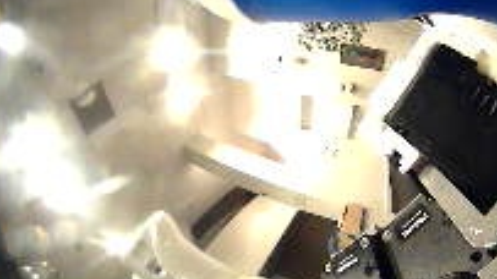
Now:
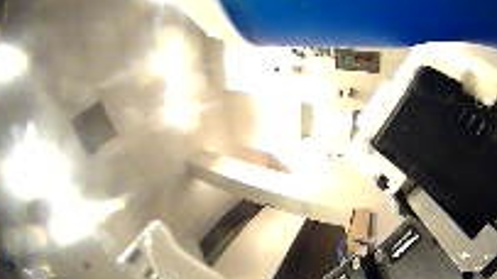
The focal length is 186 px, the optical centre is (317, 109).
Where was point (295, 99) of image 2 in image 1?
[296, 91]
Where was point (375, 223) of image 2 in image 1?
[368, 218]
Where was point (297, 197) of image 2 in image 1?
[293, 187]
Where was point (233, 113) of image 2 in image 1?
[233, 101]
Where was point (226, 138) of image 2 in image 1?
[224, 125]
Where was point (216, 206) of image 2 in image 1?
[210, 193]
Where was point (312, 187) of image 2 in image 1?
[307, 179]
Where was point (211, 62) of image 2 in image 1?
[212, 48]
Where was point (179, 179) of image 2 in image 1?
[176, 164]
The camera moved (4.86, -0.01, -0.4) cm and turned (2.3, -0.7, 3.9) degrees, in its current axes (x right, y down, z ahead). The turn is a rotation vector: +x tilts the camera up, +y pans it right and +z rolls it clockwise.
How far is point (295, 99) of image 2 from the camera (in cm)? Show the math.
In image 1: (296, 91)
Lens distortion: small
Without the rotation = (296, 91) rotated by (-2.3, 0.7, -3.9) degrees = (297, 100)
Shift in x = 297 - 295 = 2 px, too small to triangulate
Depth ≈ 344.8 cm
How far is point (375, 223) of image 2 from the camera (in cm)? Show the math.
In image 1: (368, 218)
Lens distortion: too large to triangulate
Depth ≈ 230.8 cm
